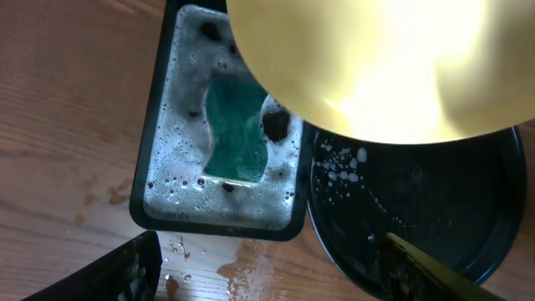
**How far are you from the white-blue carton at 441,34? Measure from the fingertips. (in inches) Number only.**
Not in frame

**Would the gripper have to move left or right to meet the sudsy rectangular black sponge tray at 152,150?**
left

